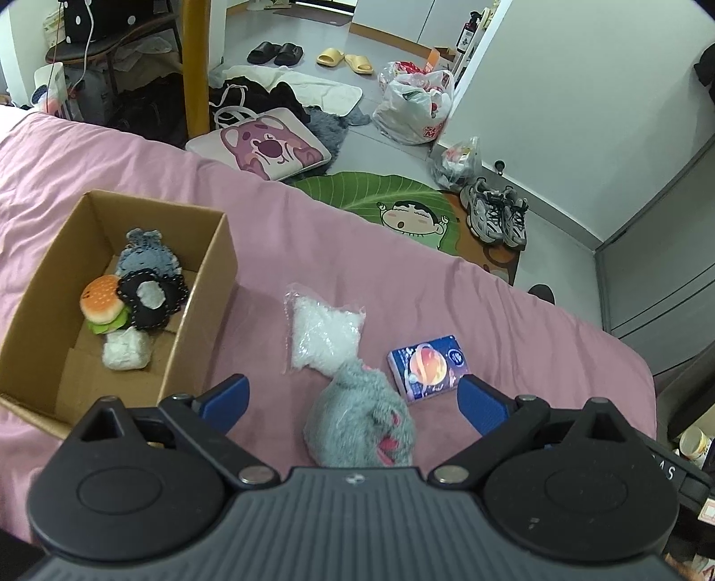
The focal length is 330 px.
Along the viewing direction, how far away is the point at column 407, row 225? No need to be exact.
Estimated at 96cm.

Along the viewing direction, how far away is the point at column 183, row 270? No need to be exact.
Estimated at 28cm.

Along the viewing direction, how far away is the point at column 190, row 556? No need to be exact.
Estimated at 4cm.

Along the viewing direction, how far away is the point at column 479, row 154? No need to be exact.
Estimated at 99cm.

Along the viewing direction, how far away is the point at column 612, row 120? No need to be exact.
Estimated at 73cm.

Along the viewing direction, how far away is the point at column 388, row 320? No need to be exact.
Estimated at 32cm.

